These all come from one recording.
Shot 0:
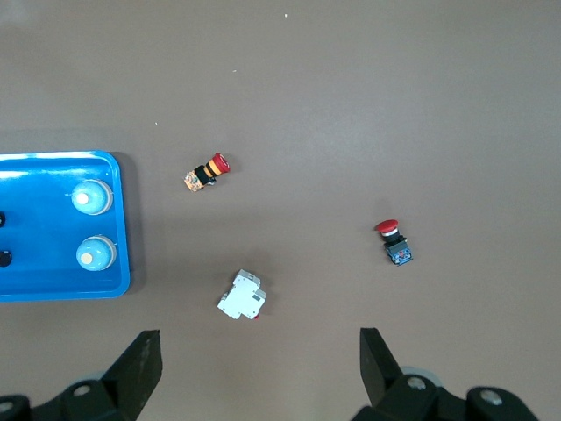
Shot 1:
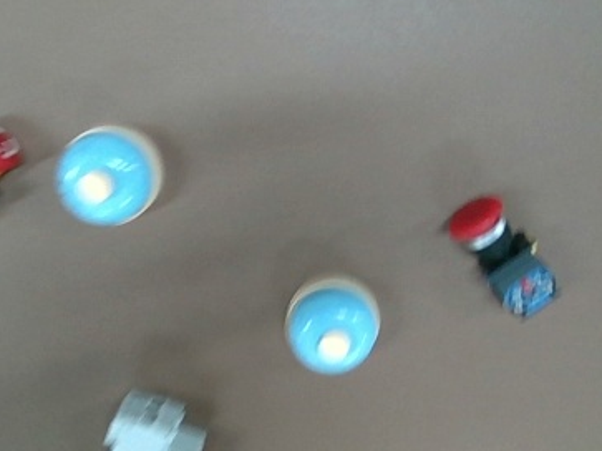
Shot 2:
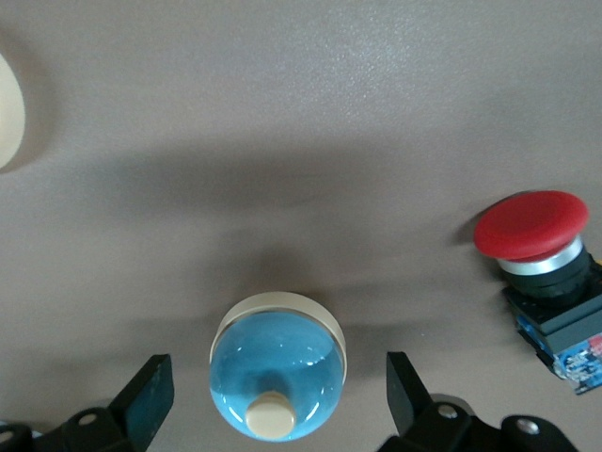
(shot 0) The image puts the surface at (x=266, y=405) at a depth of 67.1 cm.
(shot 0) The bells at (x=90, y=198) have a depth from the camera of 57.7 cm.
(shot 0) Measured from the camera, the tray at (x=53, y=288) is 62.3 cm away.
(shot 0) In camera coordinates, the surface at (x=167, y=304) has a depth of 64.4 cm.
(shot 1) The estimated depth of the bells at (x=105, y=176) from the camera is 38.9 cm.
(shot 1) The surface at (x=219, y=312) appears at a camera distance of 45.4 cm.
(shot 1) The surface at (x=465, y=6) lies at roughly 39.4 cm from the camera.
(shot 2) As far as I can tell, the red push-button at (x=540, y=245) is 12.5 cm from the camera.
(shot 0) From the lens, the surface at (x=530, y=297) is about 64.0 cm away.
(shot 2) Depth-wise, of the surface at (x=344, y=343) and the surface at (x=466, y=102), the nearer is the surface at (x=466, y=102).
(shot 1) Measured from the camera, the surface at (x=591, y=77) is 40.4 cm away.
